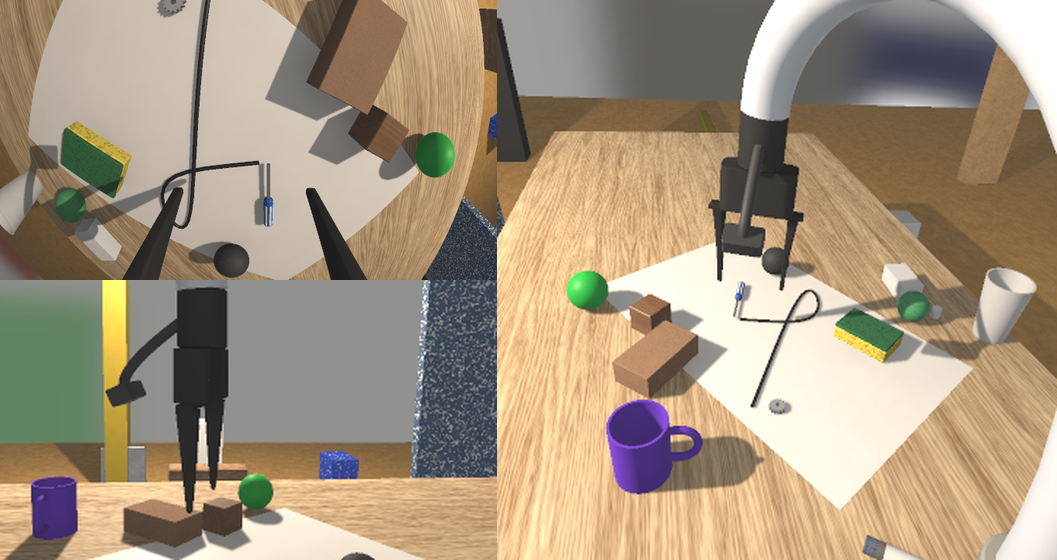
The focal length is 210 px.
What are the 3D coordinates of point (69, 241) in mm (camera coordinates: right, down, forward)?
(-1637, 927, 1300)

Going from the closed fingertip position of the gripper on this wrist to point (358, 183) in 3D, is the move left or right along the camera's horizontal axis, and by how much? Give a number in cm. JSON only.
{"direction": "right", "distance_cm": 16.4}

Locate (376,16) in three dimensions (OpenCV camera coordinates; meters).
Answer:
(0.120, -0.117, 0.152)

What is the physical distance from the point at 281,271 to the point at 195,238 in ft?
0.634

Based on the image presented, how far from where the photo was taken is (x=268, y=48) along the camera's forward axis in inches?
7.94

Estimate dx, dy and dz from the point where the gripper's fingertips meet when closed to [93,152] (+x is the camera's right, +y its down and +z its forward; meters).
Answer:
(-0.186, -0.022, 0.059)

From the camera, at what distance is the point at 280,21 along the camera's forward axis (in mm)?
190

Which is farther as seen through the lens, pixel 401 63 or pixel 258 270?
pixel 258 270

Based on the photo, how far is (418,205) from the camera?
0.319 metres

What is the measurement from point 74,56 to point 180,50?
14.7 cm

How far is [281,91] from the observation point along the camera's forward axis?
0.221 metres

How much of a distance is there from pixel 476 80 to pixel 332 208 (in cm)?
36.2

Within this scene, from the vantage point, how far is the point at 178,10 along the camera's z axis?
18.0 cm

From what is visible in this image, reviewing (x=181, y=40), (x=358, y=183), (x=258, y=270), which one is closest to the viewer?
(x=181, y=40)

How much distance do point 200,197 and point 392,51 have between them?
0.949 feet

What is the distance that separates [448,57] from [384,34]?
0.172 m

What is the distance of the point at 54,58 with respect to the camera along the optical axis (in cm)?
18.3

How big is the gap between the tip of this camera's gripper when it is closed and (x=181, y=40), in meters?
0.159

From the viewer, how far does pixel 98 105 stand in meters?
0.216

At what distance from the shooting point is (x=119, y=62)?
19.8 cm

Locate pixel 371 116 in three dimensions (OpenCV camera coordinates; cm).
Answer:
(13.7, -2.6, 20.9)

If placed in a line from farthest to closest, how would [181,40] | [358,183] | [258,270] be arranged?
[258,270] > [358,183] > [181,40]

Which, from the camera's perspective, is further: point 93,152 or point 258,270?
point 258,270

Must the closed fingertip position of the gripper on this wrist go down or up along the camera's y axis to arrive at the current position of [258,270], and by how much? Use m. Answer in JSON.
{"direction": "down", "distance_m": 0.216}

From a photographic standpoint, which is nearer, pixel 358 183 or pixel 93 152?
pixel 93 152

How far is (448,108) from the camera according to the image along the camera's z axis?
0.234 meters

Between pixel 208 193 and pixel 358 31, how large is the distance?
257mm
